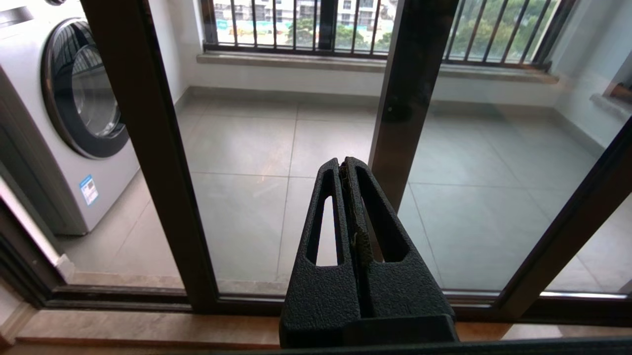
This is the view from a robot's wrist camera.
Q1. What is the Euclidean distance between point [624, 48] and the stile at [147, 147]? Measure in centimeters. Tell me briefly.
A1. The distance separating point [624, 48] and the stile at [147, 147] is roughly 85.1cm.

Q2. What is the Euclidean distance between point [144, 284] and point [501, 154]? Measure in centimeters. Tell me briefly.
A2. The distance separating point [144, 284] and point [501, 154] is roughly 113.6cm.

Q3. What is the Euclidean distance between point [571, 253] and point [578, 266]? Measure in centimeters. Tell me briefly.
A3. The distance separating point [571, 253] and point [578, 266] is roughly 58.6cm.

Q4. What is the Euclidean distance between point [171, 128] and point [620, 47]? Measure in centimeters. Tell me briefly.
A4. The distance separating point [171, 128] and point [620, 47] is roughly 78.5cm.

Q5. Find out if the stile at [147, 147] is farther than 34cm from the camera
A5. yes

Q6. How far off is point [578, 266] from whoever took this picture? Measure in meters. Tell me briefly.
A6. From the viewpoint of this photo, point [578, 266] is 1.254m away.

